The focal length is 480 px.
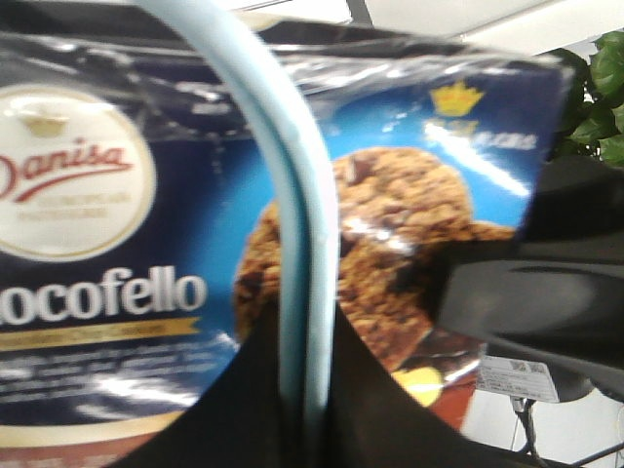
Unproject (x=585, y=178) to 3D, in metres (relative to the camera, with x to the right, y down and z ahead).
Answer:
(0.091, -0.011, 0.156)

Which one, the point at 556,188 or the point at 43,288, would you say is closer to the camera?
the point at 43,288

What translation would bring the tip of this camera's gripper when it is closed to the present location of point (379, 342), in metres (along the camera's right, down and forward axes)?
(0.022, 0.006, 0.014)

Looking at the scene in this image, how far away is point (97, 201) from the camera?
9.9cm

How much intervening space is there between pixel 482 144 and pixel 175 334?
0.086 metres

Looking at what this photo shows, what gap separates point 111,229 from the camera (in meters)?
0.101

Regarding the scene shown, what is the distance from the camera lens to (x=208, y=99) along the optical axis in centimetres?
9.6

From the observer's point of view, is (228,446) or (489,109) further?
(489,109)

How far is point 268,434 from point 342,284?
0.054 metres

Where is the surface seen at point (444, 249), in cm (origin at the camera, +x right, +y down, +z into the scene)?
(3.8, 0.9, 12.6)

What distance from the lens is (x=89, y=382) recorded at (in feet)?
0.369

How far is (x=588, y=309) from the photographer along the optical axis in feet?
0.420

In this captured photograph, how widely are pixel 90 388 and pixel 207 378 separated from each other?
2.7 centimetres

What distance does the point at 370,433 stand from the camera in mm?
71

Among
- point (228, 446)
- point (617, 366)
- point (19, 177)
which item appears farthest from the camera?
point (617, 366)

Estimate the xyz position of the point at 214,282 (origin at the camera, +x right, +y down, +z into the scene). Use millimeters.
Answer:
(-19, 16, 109)

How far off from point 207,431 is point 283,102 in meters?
0.052

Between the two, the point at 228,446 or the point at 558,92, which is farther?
the point at 558,92

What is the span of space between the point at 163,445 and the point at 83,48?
0.067 m

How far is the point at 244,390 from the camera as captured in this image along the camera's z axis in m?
0.083

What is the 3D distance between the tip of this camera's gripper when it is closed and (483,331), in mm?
49

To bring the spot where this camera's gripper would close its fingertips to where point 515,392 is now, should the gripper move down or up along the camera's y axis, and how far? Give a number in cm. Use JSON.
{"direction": "down", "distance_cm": 9.8}

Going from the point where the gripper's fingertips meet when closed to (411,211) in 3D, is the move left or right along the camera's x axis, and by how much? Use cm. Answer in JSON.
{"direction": "right", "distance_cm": 2.8}

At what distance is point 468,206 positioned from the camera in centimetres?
12.3

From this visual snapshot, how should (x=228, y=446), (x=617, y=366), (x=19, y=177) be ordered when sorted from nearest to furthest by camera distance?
(x=228, y=446) → (x=19, y=177) → (x=617, y=366)

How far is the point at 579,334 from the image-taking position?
13.0 centimetres
